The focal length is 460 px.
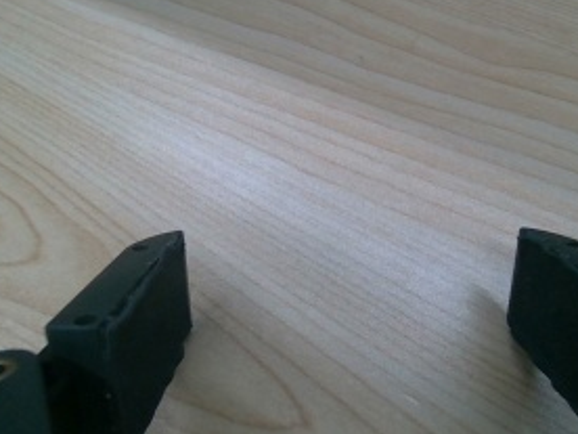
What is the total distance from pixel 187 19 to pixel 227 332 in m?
0.107

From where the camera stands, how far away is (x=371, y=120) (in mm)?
129

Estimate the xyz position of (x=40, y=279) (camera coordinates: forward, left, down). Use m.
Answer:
(0.109, 0.058, 0.015)

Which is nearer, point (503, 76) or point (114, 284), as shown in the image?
point (114, 284)

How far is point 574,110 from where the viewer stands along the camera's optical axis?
12.8 cm

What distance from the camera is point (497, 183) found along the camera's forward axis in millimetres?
116

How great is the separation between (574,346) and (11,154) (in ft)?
0.469

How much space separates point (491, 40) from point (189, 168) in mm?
103

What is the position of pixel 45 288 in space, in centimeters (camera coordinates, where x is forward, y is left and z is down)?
(10.8, 5.6, 1.7)

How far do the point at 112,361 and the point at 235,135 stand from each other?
7.7cm

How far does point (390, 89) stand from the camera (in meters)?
0.135

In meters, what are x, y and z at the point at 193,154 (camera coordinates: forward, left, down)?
(0.126, 0.026, -0.017)

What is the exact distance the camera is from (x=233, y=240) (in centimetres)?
11.2

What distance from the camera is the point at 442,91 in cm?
13.4

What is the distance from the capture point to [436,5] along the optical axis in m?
0.151

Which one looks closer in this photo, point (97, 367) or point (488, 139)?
point (97, 367)

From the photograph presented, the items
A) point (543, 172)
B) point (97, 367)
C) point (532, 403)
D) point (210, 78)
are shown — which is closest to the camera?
point (97, 367)

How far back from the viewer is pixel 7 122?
13.6cm

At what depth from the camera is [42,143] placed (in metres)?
0.131

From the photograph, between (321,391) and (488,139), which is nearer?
(321,391)

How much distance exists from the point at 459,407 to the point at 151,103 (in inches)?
4.44

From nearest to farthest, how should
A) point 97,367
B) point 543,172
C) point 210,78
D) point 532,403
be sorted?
point 97,367 → point 532,403 → point 543,172 → point 210,78

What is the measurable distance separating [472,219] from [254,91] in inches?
2.82
